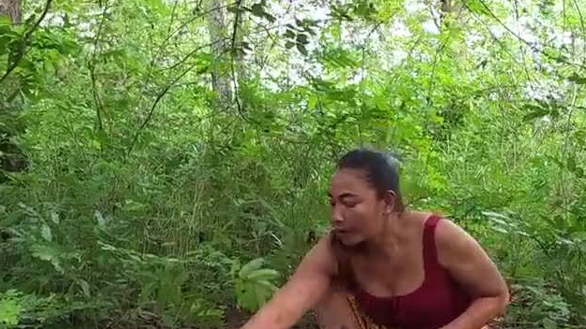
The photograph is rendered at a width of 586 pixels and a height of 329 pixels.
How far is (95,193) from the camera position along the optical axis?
13.1ft

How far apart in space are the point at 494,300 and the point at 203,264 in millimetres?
1496

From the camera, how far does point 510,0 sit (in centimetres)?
476

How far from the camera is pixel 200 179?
14.4ft

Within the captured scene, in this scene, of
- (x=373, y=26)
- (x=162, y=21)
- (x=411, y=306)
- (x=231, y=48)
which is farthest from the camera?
(x=162, y=21)

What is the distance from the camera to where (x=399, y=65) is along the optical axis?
6.91 metres

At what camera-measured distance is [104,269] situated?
3.71 metres

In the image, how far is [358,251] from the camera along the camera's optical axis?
3.00m

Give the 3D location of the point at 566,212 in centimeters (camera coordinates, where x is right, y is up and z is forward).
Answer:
(140, -24, 417)

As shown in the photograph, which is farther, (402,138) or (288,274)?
(402,138)

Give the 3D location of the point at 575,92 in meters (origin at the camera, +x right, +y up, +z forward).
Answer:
(1.86, 0.48, 5.39)

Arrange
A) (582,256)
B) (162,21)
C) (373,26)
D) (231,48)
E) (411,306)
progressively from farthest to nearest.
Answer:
(162,21) > (373,26) > (231,48) > (582,256) > (411,306)

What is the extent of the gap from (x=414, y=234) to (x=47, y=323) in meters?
1.66

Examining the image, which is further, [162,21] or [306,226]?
[162,21]

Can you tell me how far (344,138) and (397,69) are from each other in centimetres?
213

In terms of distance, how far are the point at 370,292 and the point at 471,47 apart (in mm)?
4434

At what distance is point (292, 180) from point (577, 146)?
1948mm

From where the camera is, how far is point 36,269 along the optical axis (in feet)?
12.4

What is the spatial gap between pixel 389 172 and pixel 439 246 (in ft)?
1.09

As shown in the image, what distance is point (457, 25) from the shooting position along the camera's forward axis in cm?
617

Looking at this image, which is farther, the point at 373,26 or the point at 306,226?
the point at 373,26

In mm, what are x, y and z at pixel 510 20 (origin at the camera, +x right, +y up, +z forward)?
(1807, 1207, 6889)

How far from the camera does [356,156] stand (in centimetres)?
284
